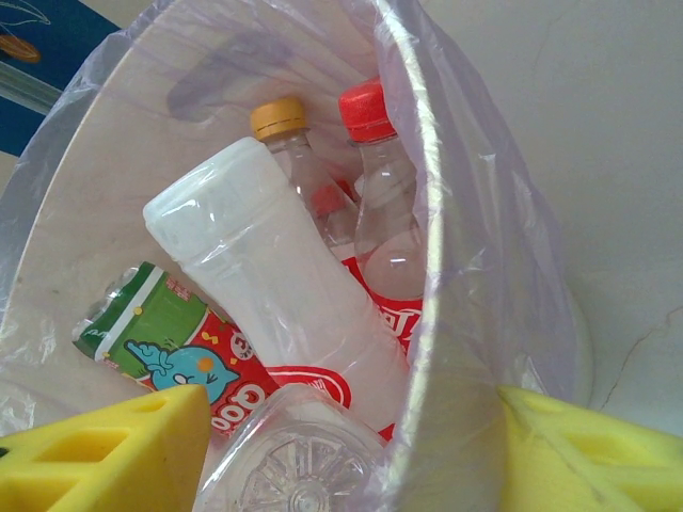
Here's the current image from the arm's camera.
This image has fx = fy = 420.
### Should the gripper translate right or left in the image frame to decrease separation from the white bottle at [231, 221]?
left

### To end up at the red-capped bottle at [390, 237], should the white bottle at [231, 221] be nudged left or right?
right

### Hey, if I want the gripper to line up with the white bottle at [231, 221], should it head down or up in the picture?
up

